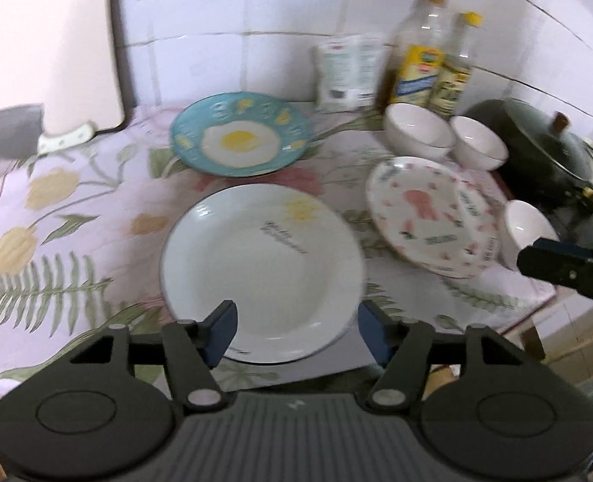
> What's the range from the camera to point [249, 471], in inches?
I'd estimate 1.6in.
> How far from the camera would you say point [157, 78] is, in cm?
Point [157, 78] sits about 44.2cm away.
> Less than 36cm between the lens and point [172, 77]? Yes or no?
no
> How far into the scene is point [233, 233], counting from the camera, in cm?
Maybe 34.5cm.
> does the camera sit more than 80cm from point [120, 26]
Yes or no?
no
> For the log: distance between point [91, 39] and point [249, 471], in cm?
Just about 51.4cm.
